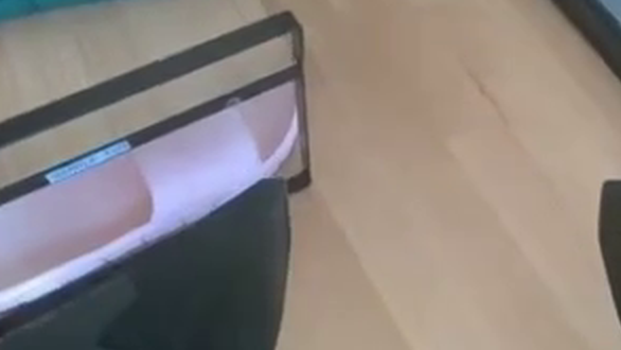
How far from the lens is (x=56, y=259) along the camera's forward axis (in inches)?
15.83

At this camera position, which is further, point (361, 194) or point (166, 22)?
point (361, 194)

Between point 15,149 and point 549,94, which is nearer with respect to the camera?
point 15,149

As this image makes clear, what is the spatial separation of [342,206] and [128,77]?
0.20 meters

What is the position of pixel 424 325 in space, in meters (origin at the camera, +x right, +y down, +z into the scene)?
(0.070, 0.089, 0.422)

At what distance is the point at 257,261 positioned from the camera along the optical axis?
8.7 cm

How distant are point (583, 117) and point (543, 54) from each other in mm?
58

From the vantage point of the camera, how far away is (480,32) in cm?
50.6

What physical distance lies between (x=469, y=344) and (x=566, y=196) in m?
0.12

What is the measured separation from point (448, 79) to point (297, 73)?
19.0cm

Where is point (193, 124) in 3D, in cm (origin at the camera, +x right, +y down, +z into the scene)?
(-5.7, -2.6, 35.5)

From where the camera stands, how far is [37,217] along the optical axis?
1.237 feet

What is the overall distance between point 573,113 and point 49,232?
34.4 cm

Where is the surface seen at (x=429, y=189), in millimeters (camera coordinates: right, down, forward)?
(79, 9, 456)

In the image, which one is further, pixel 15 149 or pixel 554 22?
pixel 554 22

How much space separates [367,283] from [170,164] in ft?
0.46

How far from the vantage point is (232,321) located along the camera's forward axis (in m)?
0.08

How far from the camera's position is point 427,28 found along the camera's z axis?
50.7cm

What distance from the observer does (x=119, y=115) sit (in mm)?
298

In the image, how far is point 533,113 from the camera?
1.569 feet

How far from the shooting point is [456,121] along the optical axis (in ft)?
1.56
